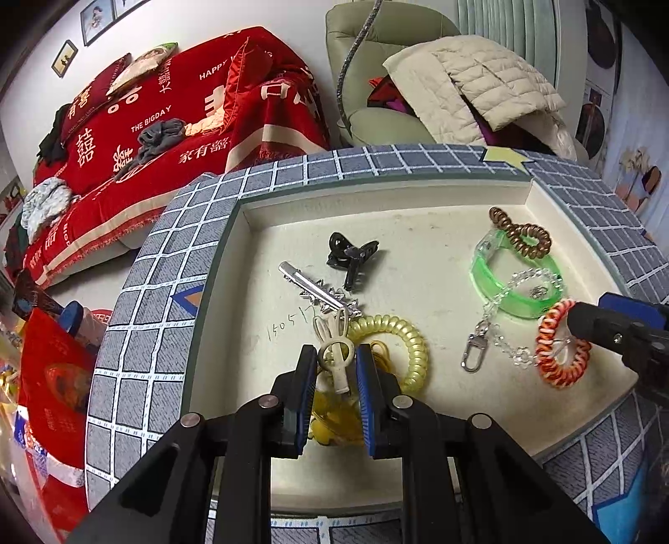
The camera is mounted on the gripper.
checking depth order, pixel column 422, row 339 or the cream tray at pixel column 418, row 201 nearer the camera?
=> pixel column 422, row 339
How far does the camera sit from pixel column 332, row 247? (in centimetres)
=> 16.3 centimetres
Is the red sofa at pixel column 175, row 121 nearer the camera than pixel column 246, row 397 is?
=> nope
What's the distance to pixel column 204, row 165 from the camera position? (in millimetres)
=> 735 millimetres
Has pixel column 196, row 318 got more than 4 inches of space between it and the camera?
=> yep
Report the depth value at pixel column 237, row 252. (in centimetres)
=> 18.4 centimetres
